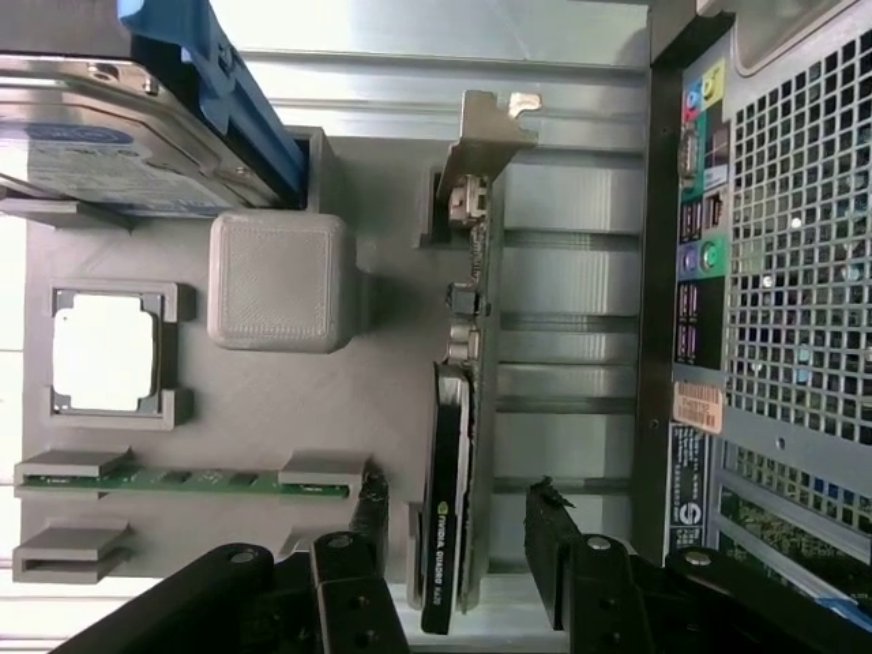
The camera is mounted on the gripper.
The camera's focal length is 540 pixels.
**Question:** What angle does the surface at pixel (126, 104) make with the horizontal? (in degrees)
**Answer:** 89

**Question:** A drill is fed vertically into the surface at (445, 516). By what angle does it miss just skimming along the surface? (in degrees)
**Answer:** 79

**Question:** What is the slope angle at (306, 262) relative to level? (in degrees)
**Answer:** 2

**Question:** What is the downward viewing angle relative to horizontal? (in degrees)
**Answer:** 86

